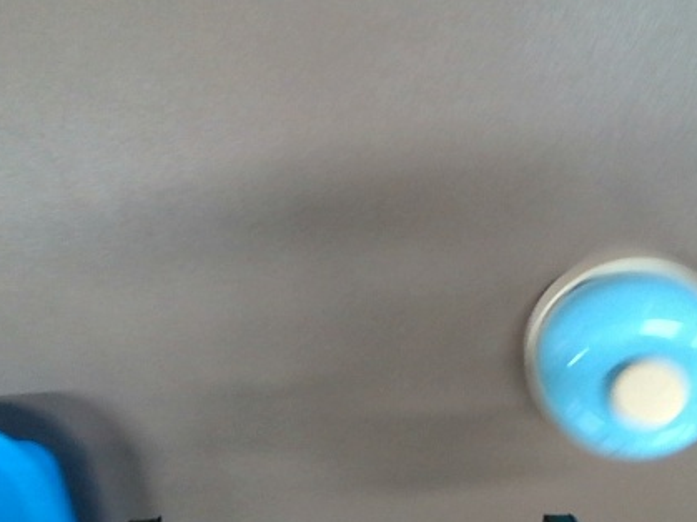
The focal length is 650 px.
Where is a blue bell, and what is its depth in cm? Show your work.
Location: (632, 358)
Edges: (574, 278), (696, 441)
Apparent span = √((696 − 574)² + (441 − 278)²) = 204 px
Physical span ≈ 6.0 cm
Depth = focal length × physical span / apparent span = 650 × 6.0 / 204 = 19.1 cm
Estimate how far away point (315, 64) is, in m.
0.21
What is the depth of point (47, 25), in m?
0.23
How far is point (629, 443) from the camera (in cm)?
19.1
